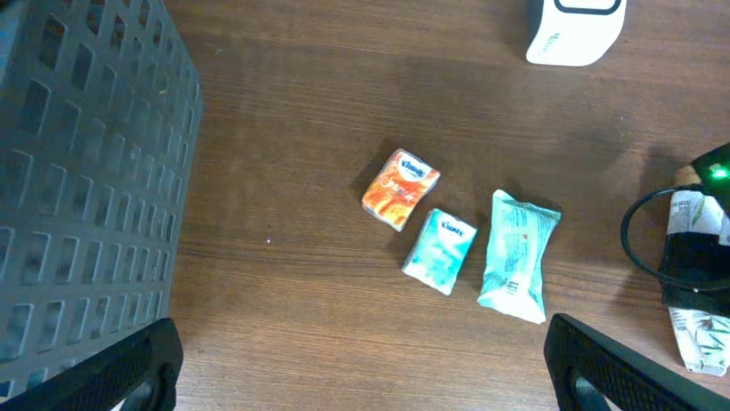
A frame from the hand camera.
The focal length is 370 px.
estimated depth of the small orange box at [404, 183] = 0.395 metres
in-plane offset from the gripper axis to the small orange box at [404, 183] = right: 0.040 metres and down: 0.079 metres
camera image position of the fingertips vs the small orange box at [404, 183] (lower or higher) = lower
